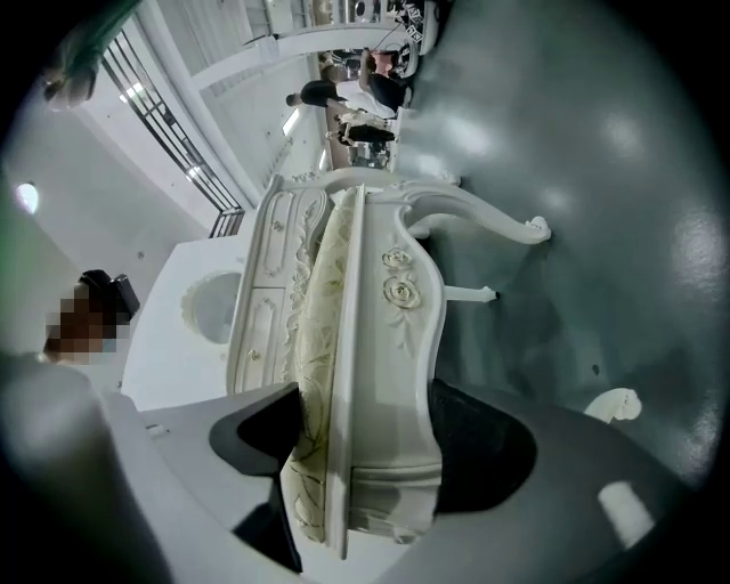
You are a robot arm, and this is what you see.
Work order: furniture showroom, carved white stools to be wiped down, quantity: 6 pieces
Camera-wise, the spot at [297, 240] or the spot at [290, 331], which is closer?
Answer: The spot at [290, 331].
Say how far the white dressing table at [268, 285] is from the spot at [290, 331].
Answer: About 164 millimetres.
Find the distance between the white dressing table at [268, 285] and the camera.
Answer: About 489 millimetres.
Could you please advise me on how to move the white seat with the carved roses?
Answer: Grip it firmly by its solid frame and move it slowly, so the carved roses and curved legs don't get knocked.
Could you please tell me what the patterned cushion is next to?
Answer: It is next to the white furniture front that has drawers.
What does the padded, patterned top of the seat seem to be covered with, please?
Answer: It seems to be covered with patterned fabric.
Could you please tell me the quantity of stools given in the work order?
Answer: 6 pieces
